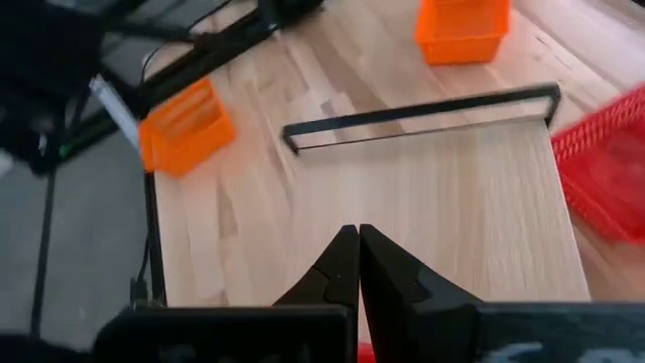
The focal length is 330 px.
Input: How far back from the lens is point (437, 192), in inches?
Output: 9.4 in
Input: How far back from the lens is point (377, 262), in inches?
Output: 3.1 in
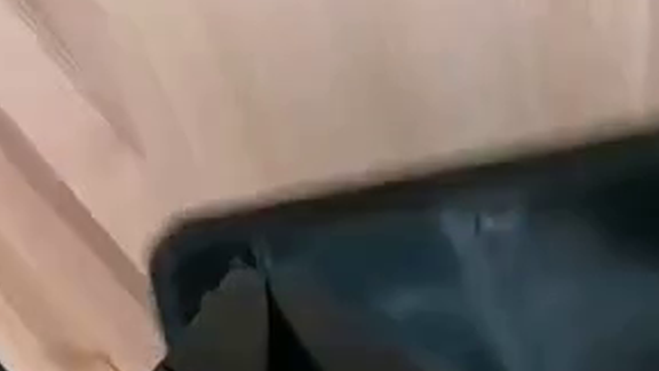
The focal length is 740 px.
Input: How far back from the lens is point (227, 330), in inches?
Output: 3.2 in
Input: How far back from the lens is point (62, 122), in inches?
Output: 13.8 in
